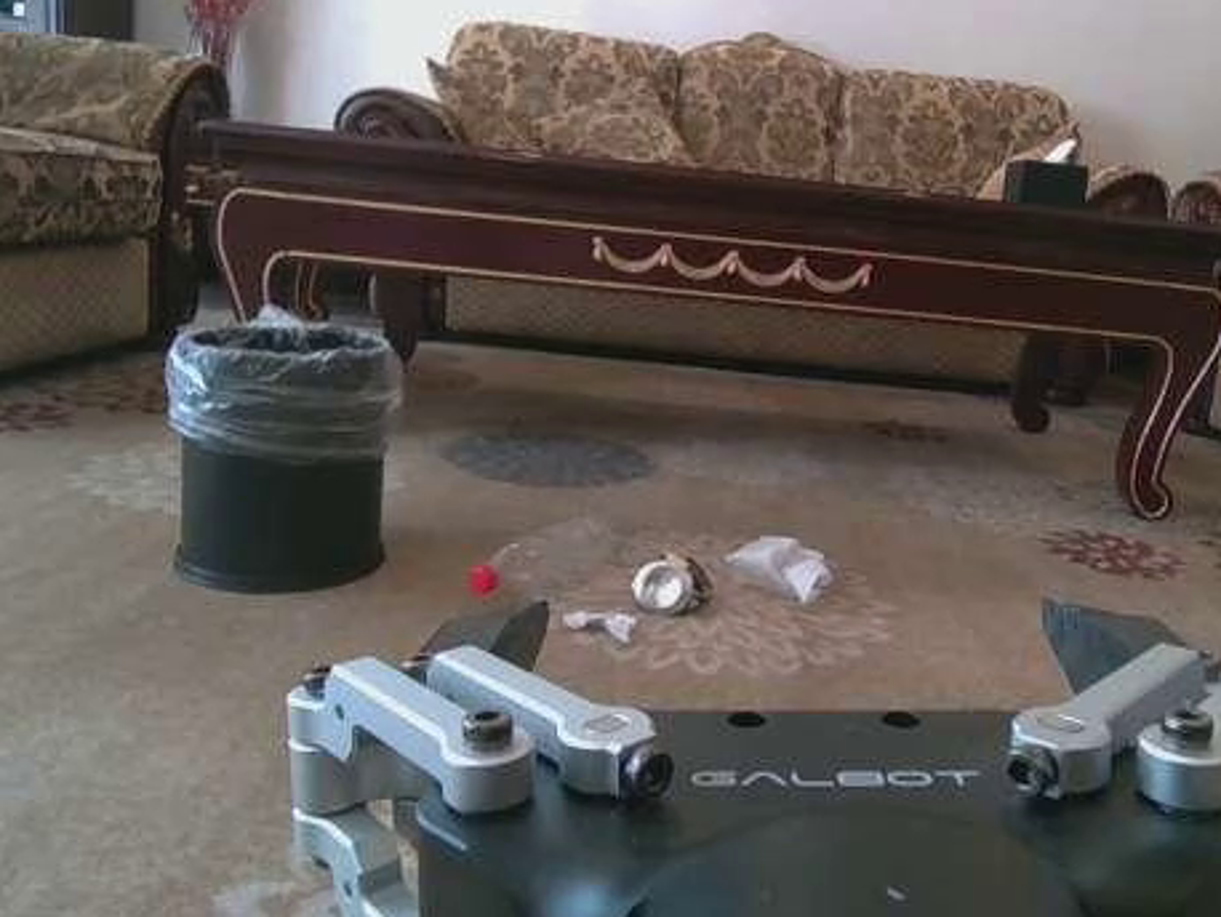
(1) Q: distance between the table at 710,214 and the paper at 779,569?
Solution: The distance is about 0.65 m.
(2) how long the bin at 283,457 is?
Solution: Around 0.32 m, longest side.
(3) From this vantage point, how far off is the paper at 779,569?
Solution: It's roughly 1.28 m from the lens.
